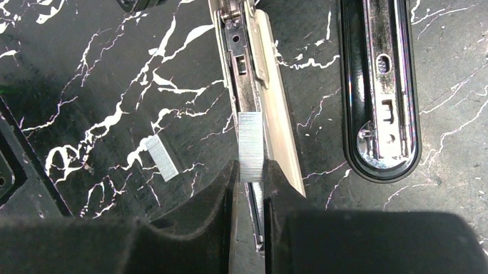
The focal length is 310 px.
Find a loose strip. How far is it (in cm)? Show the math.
Position in the image: (161, 158)
Edges: (150, 137), (172, 178)
Size in the image = sqrt((172 - 150)**2 + (178 - 137)**2) = 47 px
True size ~ 3.2 cm
Distance = focal length * true size / size in the image = 310 * 3.2 / 47 = 21.1 cm
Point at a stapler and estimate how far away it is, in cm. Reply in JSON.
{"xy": [268, 63], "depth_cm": 18.6}
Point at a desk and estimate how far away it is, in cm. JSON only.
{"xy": [464, 170], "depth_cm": 16.9}
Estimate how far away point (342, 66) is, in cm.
18.2
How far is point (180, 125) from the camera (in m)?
0.215
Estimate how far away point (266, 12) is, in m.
0.198
